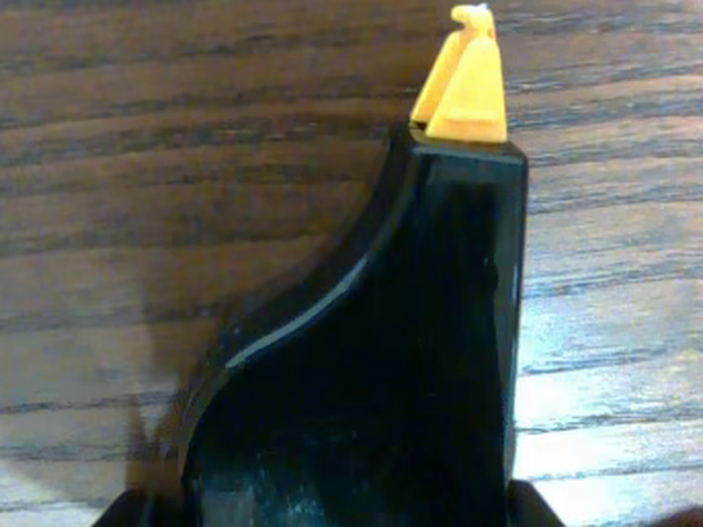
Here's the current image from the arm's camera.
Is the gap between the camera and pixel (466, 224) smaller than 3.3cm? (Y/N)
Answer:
N
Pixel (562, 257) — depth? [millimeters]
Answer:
84mm
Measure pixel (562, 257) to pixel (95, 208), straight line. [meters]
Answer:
0.056m
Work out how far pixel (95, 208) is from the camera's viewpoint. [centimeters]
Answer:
7.5cm
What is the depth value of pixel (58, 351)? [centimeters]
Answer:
8.2cm
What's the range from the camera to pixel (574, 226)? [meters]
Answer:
0.083m
